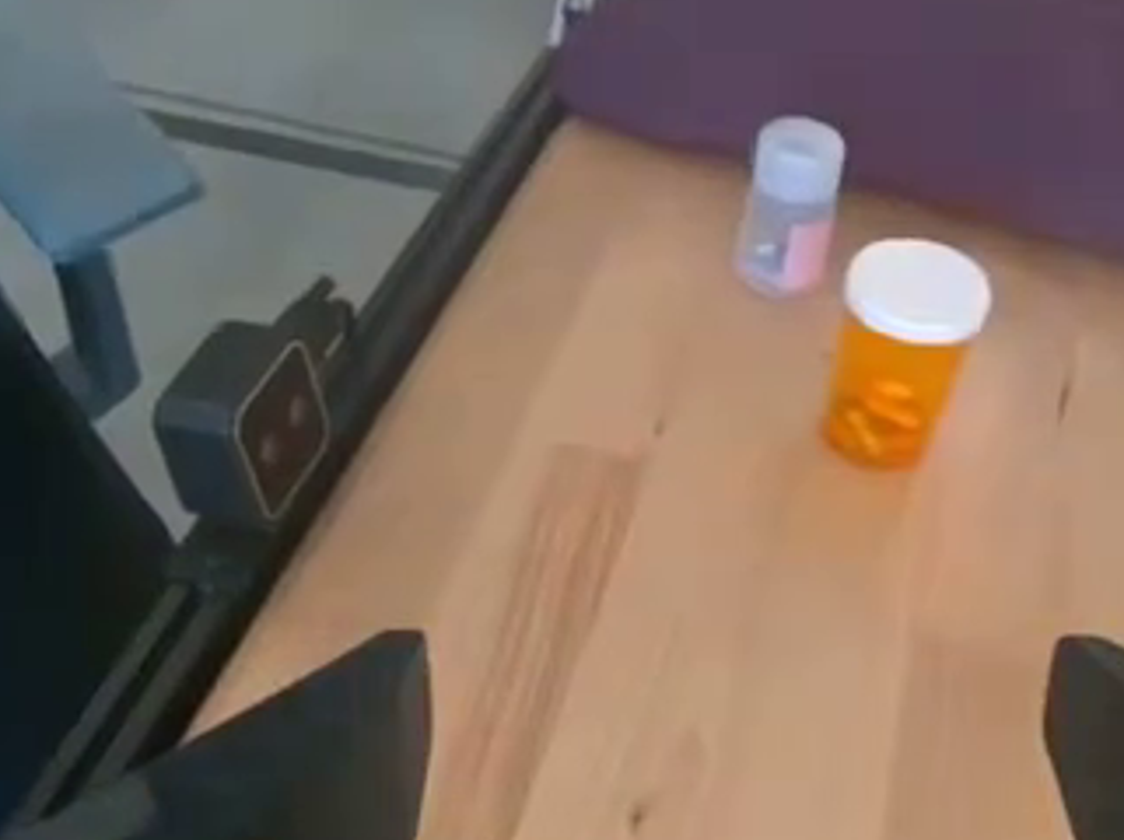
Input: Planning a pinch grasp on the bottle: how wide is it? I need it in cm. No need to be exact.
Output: ~4 cm
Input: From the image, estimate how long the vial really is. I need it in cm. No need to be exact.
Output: ~7 cm
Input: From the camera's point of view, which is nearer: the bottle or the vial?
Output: the bottle
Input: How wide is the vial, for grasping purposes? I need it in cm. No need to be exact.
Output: ~3 cm
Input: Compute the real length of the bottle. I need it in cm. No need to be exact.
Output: ~8 cm
